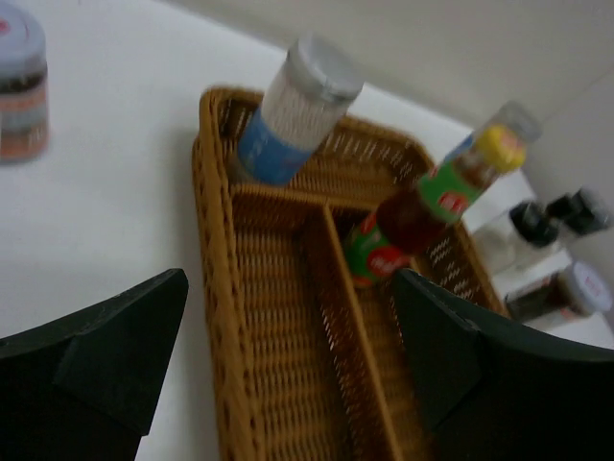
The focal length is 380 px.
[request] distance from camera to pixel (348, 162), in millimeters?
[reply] 469 millimeters
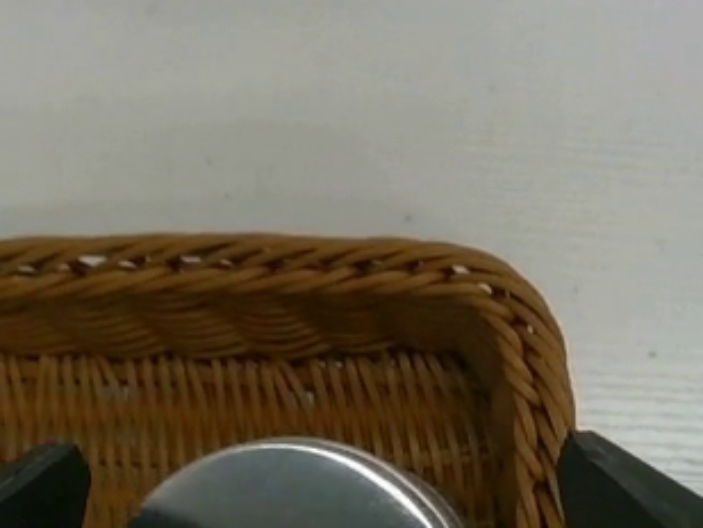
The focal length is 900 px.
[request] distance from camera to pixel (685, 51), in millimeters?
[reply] 326 millimeters
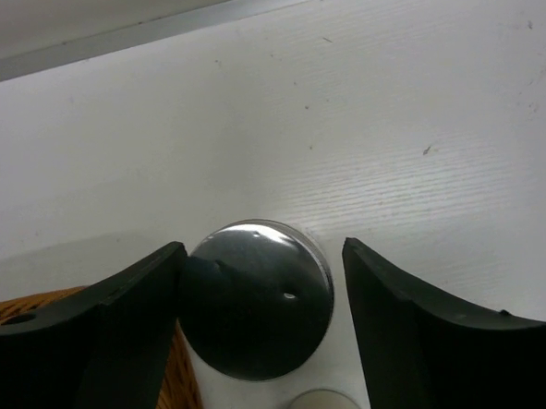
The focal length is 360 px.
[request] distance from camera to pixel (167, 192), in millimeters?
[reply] 296 millimeters
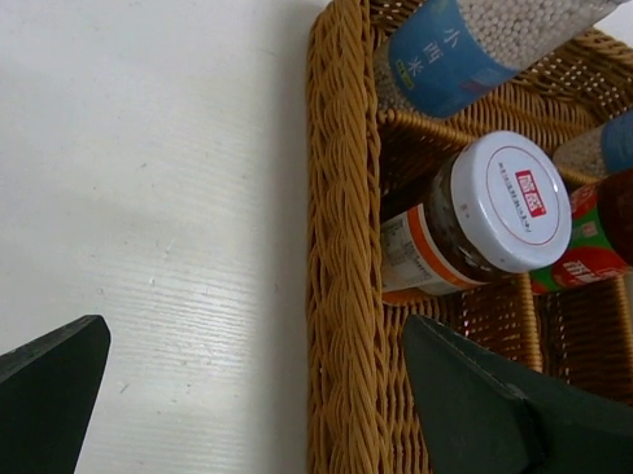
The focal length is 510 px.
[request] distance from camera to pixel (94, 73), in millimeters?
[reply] 256 millimeters
